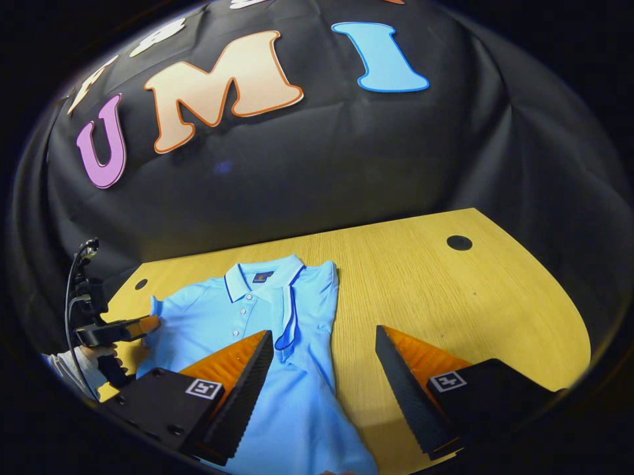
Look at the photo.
what is distance of the surface at (x=323, y=326) to the camera
A. 54.2cm
B. 26.3cm
C. 6.2cm
D. 12.8cm

B

Tell me how far into the scene the surface at (x=218, y=289) sits, measured from the camera.
A. 39.3cm
B. 57.6cm

A

What's the depth to the surface at (x=496, y=210)?
A. 49.0cm
B. 98.6cm
C. 399.5cm
D. 198.5cm

A

What's the depth of the surface at (x=415, y=299) in this frame?
A. 27.6cm
B. 103.3cm
C. 199.9cm
D. 53.4cm

A

Say how far the surface at (x=323, y=326) is from the surface at (x=415, y=299).
A. 14.2cm
B. 6.6cm
C. 3.0cm

A

